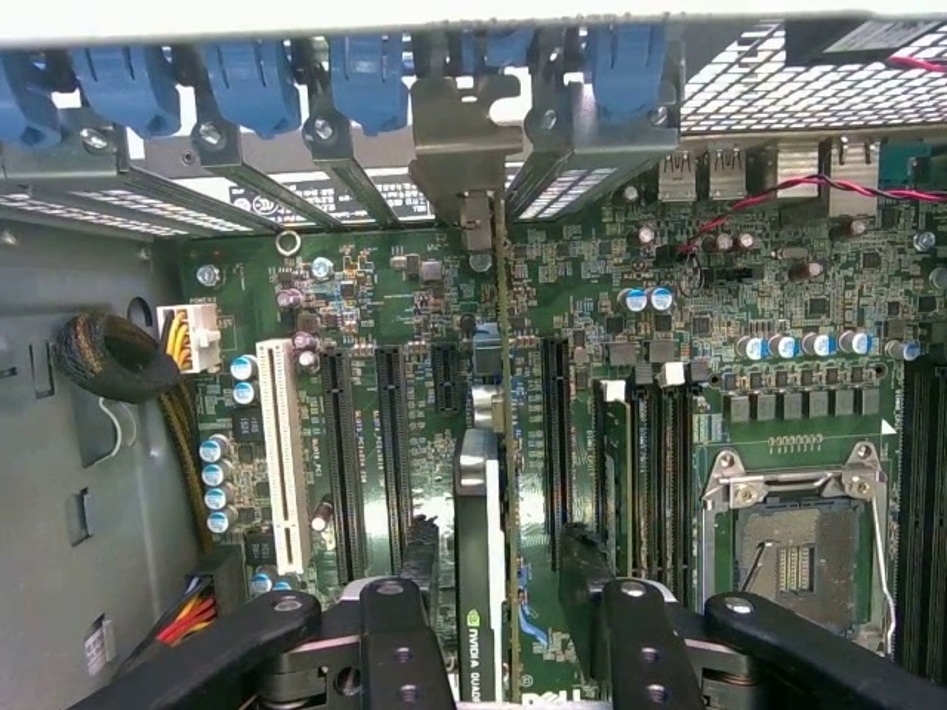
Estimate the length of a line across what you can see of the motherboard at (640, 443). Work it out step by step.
Real span: about 27.0 cm
Endpoints: (209, 487), (901, 418)
Apparent span = sqrt((901 - 209)^2 + (487 - 418)^2) = 695 px
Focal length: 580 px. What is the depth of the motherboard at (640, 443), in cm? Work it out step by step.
Depth = focal length * real span / apparent span = 580 * 27.0 / 695 = 22.5 cm
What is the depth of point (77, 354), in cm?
15.2
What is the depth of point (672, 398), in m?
0.220
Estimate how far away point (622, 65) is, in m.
0.092
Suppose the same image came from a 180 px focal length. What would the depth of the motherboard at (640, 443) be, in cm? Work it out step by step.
Depth = focal length * real span / apparent span = 180 * 27.0 / 695 = 7.0 cm
